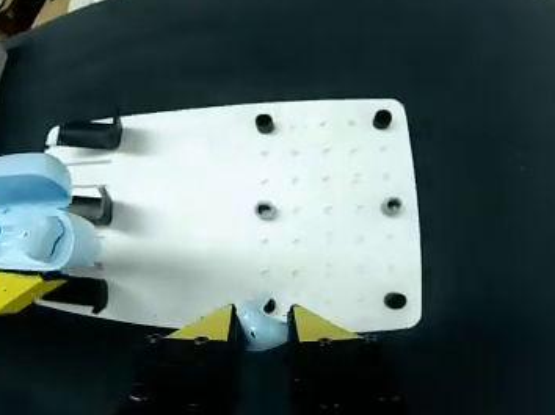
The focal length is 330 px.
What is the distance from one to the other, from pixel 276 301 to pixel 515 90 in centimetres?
26.2

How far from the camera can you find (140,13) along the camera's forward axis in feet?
0.895

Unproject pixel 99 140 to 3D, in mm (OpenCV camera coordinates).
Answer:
(-131, -48, 214)

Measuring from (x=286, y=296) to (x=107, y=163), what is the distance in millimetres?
166

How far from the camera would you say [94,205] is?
0.658 ft

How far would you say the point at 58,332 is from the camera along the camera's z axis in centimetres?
21.8

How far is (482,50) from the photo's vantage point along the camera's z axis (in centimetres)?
23.0

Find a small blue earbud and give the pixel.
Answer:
[262,318]

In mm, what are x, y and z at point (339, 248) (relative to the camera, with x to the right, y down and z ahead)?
(39, 26, 205)

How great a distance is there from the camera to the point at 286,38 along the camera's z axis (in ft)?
0.812

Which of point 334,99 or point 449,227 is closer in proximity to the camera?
point 449,227

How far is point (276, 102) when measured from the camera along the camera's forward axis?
0.227m

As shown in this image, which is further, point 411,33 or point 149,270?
point 411,33

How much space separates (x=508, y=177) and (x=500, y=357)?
13.7 cm

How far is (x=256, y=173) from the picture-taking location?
21.9 centimetres

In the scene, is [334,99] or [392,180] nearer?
[392,180]

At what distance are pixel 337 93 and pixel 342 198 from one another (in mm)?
82

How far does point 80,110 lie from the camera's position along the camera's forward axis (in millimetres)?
255
